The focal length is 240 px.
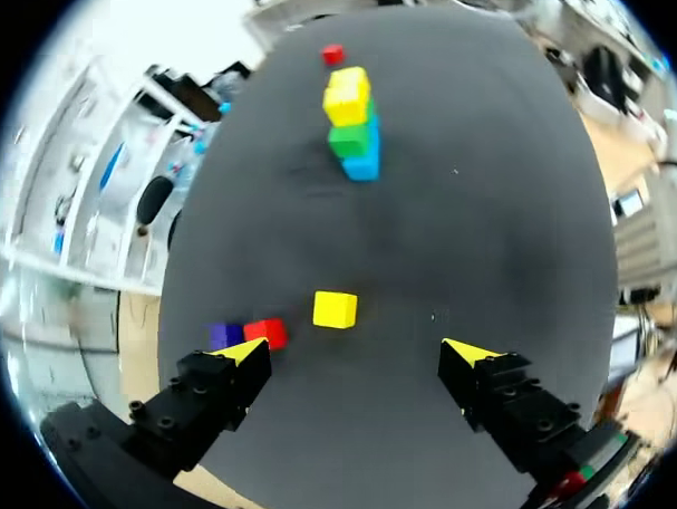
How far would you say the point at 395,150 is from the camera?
24.7 centimetres

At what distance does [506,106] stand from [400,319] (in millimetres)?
309

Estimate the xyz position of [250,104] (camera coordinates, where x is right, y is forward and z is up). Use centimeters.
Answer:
(-18.7, 38.9, 30.8)

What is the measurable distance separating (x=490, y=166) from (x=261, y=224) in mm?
281

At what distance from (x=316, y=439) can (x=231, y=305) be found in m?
0.19

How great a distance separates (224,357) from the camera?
77 millimetres

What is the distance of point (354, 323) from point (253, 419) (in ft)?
0.63

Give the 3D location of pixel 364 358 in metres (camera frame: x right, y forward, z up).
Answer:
(0.023, 0.208, -0.100)

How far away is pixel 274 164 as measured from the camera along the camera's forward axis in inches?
12.11

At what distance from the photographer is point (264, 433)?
0.734ft

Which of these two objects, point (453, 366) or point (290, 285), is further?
point (290, 285)

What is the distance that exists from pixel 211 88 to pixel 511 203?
230.0cm

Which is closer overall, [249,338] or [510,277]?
[510,277]

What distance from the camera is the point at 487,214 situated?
0.641 feet

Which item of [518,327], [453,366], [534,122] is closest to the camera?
[453,366]

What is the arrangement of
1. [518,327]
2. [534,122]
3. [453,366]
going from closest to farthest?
[453,366]
[518,327]
[534,122]

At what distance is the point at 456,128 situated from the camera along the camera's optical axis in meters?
0.23

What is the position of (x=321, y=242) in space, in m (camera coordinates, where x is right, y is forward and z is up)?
(-0.018, 0.252, 0.013)

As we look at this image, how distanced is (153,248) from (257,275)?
1.35 meters

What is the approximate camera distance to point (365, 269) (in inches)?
8.97

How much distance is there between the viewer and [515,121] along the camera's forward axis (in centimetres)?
19.9

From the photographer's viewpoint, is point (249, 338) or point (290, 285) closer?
point (249, 338)

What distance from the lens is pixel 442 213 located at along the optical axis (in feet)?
0.70
